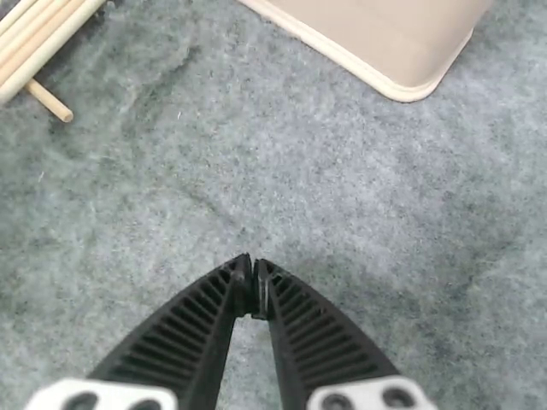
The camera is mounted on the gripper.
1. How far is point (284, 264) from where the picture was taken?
15.9 cm
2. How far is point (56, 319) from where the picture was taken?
14.5 cm
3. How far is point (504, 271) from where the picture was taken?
16.5 cm
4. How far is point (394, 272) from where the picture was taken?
16.2 cm
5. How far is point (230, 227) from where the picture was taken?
16.1 cm
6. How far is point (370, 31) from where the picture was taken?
16.7 cm
